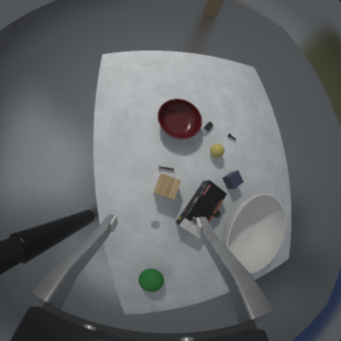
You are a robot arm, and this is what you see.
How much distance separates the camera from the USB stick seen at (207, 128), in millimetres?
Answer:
360 millimetres
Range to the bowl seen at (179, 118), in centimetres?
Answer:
35 centimetres
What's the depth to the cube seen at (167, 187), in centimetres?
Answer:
29 centimetres
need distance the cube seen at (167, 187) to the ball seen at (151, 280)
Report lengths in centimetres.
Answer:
20 centimetres
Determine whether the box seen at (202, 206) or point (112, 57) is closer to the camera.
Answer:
The box seen at (202, 206)
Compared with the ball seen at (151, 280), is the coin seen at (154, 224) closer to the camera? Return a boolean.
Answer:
False
